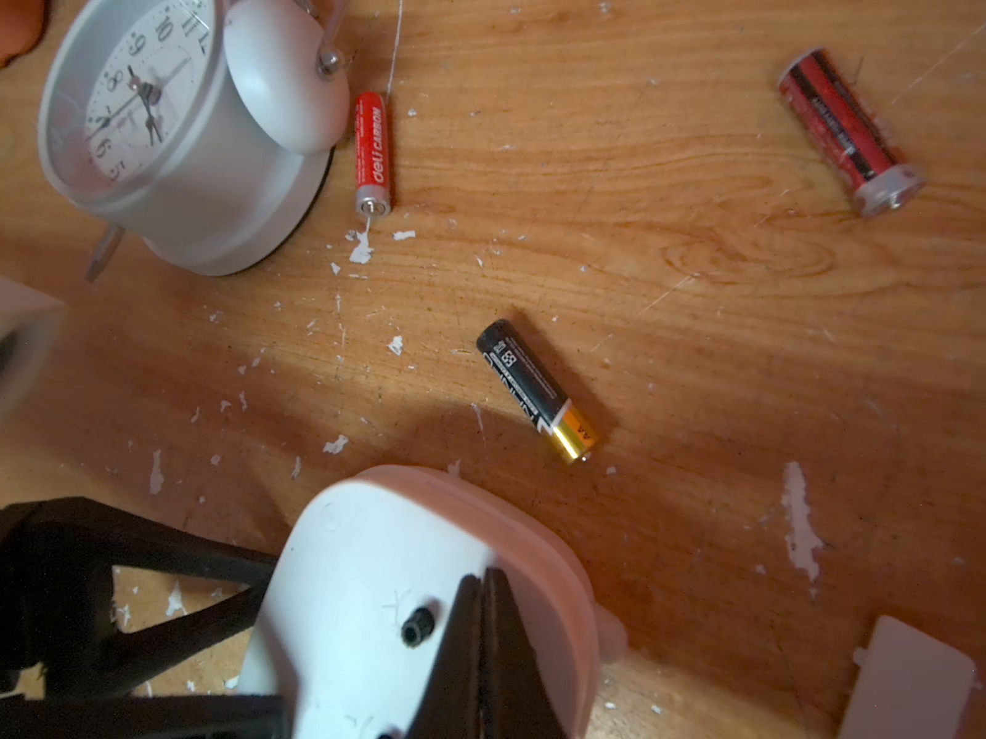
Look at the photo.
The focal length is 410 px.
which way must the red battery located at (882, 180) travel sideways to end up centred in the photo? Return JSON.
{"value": "left"}

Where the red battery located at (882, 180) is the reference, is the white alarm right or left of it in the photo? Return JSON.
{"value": "left"}

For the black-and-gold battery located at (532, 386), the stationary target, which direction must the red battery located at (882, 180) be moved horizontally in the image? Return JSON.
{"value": "left"}

